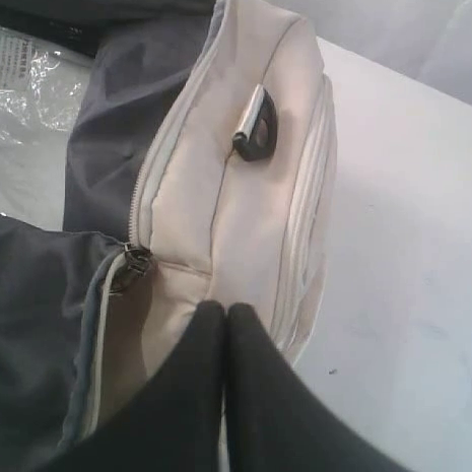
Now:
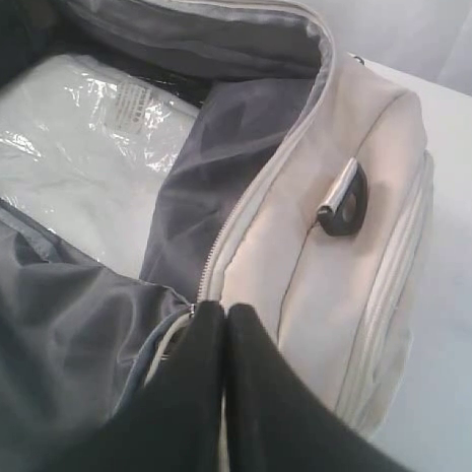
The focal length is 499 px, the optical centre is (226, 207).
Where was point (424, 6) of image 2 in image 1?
[412, 1]
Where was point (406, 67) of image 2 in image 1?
[390, 62]
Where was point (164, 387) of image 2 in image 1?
on the gripper
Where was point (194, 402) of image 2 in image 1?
on the gripper
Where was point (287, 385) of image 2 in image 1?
on the gripper
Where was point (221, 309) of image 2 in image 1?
on the gripper
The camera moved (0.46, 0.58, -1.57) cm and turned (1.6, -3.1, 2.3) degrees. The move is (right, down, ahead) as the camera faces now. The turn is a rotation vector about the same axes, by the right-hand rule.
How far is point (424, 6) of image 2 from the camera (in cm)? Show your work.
Same point in image 1: (412, 1)
Lens distortion: small
Corrected for the turn = (412, 1) rotated by (-1.6, 3.1, -2.3) degrees = (433, 5)
Shift in x = 433 − 424 = 9 px, too small to triangulate
Estimated depth ≈ 68.7 cm
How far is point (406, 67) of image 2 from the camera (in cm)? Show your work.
Same point in image 1: (390, 62)
Lens distortion: small
Corrected for the turn = (390, 62) rotated by (-1.6, 3.1, -2.3) degrees = (413, 67)
Shift in x = 413 − 406 = 7 px, too small to triangulate
Estimated depth ≈ 75.5 cm
